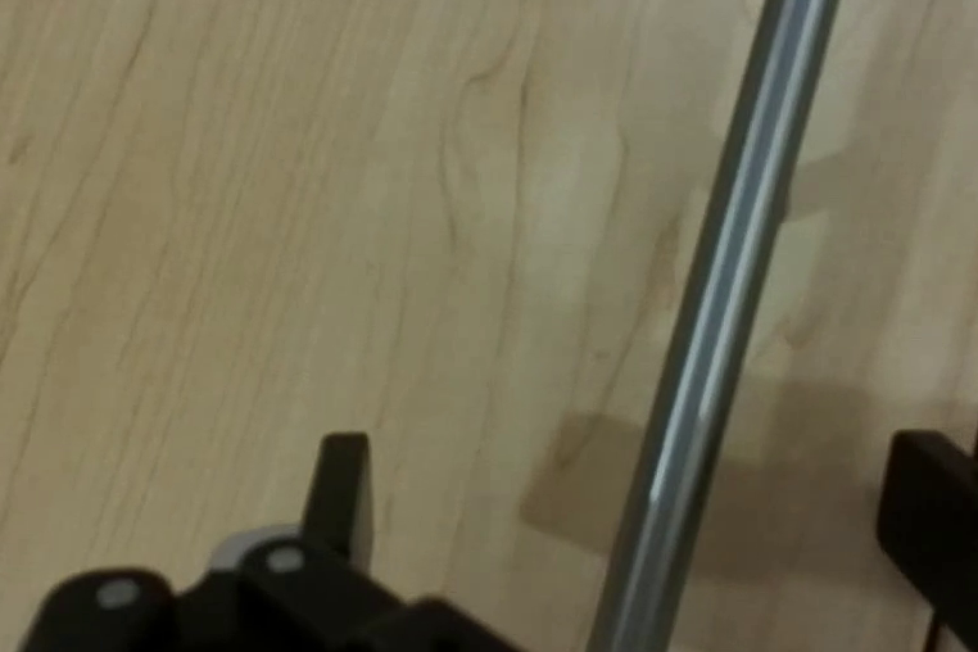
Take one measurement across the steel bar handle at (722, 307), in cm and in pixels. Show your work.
True size ≈ 1.1 cm
Endpoints: (683, 297), (753, 316)
Size in pixels = √((753 - 683)² + (316 - 297)²) = 73 px
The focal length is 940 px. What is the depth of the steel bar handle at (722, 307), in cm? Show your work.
Depth = focal length · true size / size in pixels = 940 · 1.1 / 73 = 14.2 cm
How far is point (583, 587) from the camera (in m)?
0.176
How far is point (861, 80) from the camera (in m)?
0.181
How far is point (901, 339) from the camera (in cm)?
17.0
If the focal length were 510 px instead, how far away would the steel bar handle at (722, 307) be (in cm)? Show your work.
Depth = focal length · true size / size in pixels = 510 · 1.1 / 73 = 7.7 cm
